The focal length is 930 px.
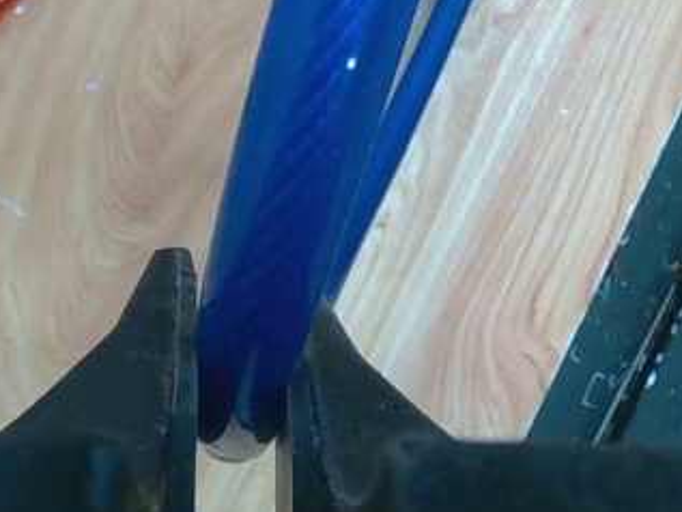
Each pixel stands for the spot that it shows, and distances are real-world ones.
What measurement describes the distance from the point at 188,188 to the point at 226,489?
4.37 inches

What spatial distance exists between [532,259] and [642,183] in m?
0.05

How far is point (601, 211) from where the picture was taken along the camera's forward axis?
0.35 m

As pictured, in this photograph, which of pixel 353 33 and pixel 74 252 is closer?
pixel 353 33

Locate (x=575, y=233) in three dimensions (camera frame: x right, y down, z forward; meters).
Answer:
(0.084, -0.009, 0.349)

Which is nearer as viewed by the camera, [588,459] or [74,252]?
[588,459]

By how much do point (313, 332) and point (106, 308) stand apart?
0.798ft

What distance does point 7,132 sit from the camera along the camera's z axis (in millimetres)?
334

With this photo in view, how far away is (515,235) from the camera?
347 mm

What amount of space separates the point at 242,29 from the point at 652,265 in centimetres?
17.5

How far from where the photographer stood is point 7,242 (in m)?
0.34

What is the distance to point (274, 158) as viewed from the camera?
0.09 metres

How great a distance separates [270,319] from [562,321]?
26.4 cm

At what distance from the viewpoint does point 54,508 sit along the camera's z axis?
4.0cm

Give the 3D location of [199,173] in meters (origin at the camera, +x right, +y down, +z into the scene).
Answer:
(-0.053, -0.031, 0.339)

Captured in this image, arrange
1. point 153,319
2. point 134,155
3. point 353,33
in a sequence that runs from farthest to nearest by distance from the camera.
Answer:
1. point 134,155
2. point 153,319
3. point 353,33

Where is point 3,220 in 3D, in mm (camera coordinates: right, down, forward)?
(-126, -13, 336)

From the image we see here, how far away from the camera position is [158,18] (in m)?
0.34

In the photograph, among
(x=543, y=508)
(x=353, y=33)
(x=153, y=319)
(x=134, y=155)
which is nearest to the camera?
(x=543, y=508)

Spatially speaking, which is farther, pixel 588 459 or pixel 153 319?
pixel 153 319

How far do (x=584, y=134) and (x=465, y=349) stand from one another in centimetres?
9.0

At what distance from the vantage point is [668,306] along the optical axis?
0.36 m

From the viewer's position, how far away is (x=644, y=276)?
1.165 feet
